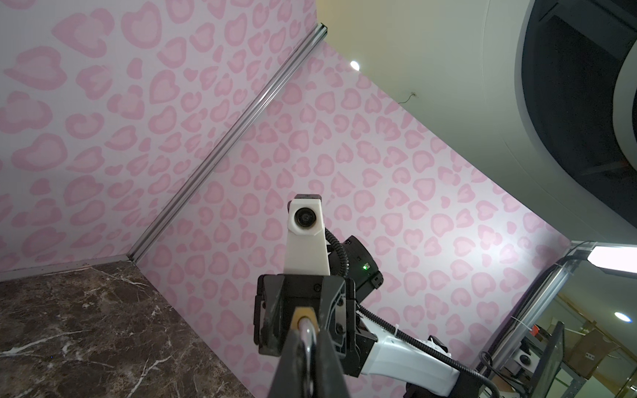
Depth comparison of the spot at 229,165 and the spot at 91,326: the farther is the spot at 229,165.
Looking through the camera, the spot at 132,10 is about 38.4cm away.
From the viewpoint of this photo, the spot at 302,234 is 25.1cm away.
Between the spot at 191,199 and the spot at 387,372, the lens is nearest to the spot at 387,372.
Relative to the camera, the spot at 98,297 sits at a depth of 55.0cm.
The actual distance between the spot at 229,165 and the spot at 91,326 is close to 51.7cm.
